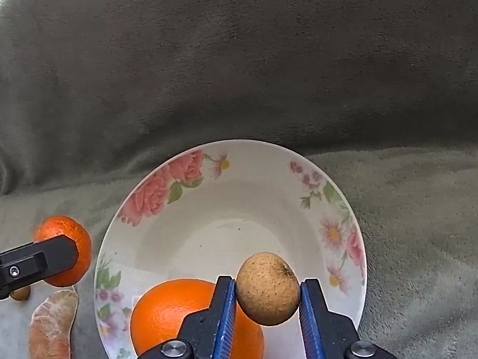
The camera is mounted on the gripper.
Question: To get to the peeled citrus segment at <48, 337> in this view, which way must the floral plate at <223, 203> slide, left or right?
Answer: Left.

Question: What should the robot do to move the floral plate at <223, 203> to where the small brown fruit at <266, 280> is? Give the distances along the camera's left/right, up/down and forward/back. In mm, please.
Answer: 29 millimetres right; 29 millimetres down; 108 millimetres back.

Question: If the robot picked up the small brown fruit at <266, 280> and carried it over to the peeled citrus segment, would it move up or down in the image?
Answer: Down.

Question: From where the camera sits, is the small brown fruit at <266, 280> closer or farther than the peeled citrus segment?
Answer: Closer.

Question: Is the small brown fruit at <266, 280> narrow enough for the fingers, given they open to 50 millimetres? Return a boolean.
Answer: True

